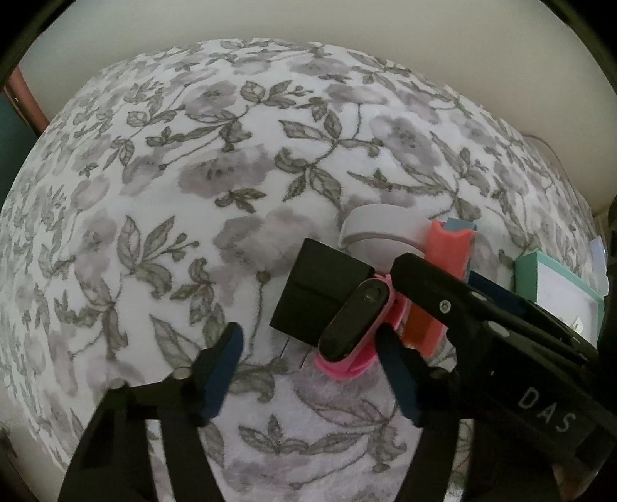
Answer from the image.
Tell me if point column 362, row 366 is beyond 210 millimeters from the camera. True or false?
false
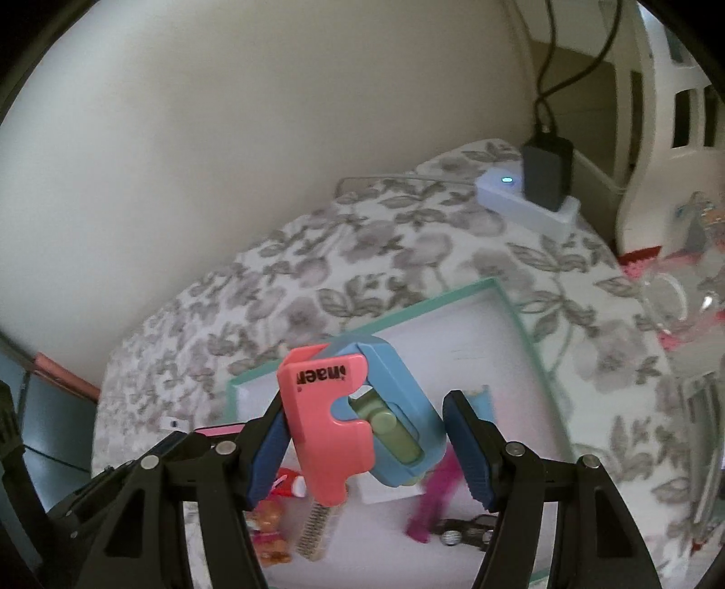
Tell me if point column 384, row 448 is beyond 200 millimeters from the camera. True or false?
false
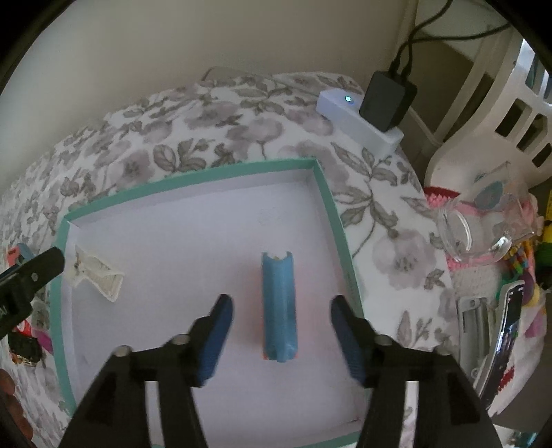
Tell me if point column 383, row 286 is beyond 100 millimeters from the camera. True or false?
true
